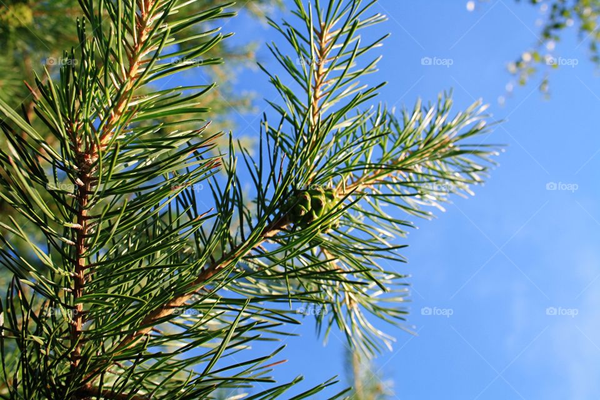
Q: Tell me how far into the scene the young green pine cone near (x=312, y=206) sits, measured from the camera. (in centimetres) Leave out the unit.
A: 32.7
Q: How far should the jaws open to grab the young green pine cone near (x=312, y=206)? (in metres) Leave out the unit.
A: 0.025
